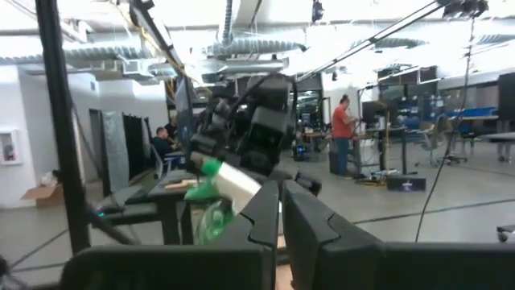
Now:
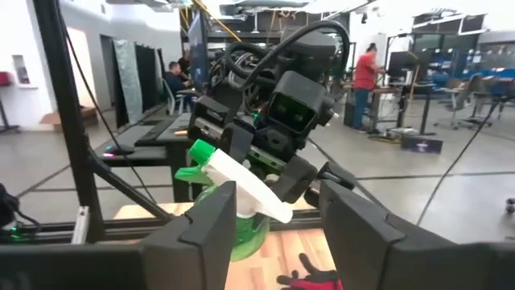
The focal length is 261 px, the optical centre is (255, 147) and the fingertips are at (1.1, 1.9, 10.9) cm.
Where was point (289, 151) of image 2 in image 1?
[268, 167]
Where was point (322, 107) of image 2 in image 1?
[287, 128]
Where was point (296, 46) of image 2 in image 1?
[259, 89]
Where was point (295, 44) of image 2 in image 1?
[259, 88]
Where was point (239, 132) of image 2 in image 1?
[229, 156]
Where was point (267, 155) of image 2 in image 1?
[253, 173]
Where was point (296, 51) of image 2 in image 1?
[260, 93]
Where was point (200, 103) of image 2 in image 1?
[194, 140]
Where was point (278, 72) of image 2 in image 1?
[249, 110]
